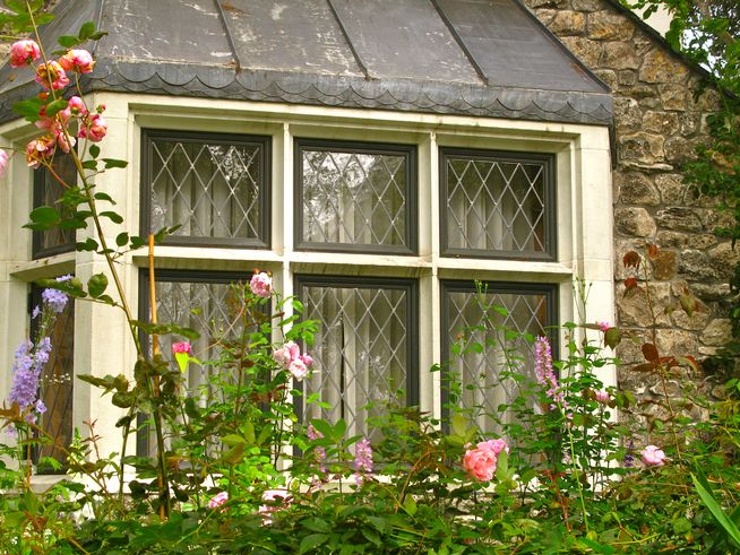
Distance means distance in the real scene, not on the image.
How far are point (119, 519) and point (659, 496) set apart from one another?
4.30 feet

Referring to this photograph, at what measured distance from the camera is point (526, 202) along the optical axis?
5.64 m

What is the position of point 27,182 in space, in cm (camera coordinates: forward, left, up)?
(542, 152, 42)

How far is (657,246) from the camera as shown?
6.09 m

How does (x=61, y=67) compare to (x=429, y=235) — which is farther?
(x=429, y=235)

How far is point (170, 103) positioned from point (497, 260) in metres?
1.59

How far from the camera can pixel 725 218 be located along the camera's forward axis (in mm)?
6189

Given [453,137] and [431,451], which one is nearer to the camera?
[431,451]

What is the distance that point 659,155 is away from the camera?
618 centimetres

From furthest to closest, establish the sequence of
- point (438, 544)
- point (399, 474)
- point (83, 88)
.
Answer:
point (83, 88) > point (399, 474) > point (438, 544)

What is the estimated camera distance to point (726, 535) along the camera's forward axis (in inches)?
88.6

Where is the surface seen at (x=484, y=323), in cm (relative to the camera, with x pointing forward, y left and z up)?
(551, -52, -21)

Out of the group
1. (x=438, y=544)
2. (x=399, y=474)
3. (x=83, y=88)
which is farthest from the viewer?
(x=83, y=88)

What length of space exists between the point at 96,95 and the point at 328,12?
52.0 inches

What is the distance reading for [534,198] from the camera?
5.66 m

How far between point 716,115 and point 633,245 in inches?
31.9

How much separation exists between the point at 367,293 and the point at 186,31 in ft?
4.53

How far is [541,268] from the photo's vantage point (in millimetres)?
5494

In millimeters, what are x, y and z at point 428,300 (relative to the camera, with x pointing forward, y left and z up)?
(5325, -254, -99)

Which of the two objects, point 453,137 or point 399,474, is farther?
point 453,137

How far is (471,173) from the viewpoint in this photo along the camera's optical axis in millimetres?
5580

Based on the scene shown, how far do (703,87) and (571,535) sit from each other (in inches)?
167

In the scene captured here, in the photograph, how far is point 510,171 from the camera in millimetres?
5644
